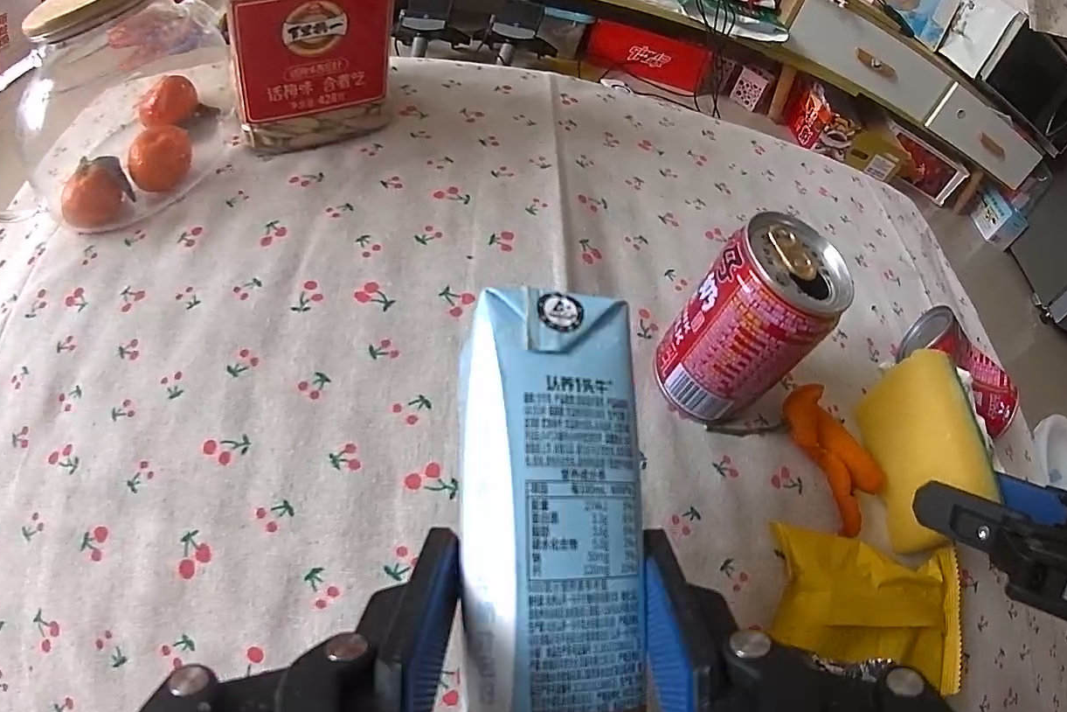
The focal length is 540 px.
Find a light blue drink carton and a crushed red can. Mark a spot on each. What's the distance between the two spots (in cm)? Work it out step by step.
Light blue drink carton: pixel (550, 457), depth ≈ 10.2 cm
Crushed red can: pixel (778, 288), depth ≈ 16.0 cm
Offset in the image plane ≈ 8.9 cm
Depth offset = 16.0 - 10.2 = 5.8 cm
Total distance = √(offset in the image plane² + depth offset²) = √(8.9² + 5.8²) = 10.6 cm
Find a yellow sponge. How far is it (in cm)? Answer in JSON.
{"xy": [918, 426], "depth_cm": 20.5}
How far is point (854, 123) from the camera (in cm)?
96.6
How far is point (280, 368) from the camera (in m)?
0.192
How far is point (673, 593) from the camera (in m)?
0.090
